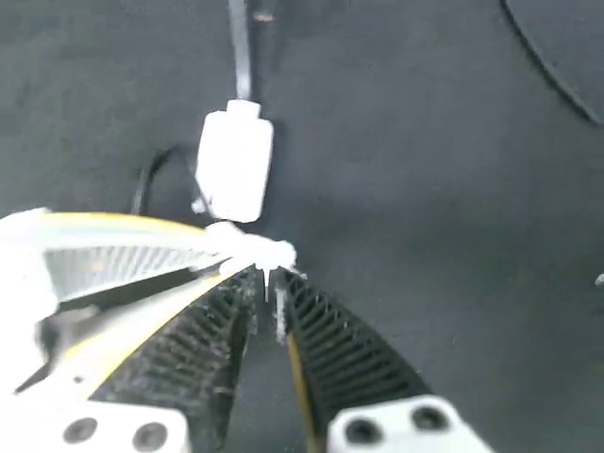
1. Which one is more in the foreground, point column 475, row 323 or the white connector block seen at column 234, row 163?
the white connector block seen at column 234, row 163
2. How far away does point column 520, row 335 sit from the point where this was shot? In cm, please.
24.6 cm
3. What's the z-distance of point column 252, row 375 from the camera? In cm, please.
24.7 cm
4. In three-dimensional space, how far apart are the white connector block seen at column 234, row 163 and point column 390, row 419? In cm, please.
15.1 cm
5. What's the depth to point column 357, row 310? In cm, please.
24.0 cm
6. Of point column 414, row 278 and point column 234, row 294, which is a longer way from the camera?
point column 414, row 278
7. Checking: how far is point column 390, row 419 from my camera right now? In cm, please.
7.4 cm
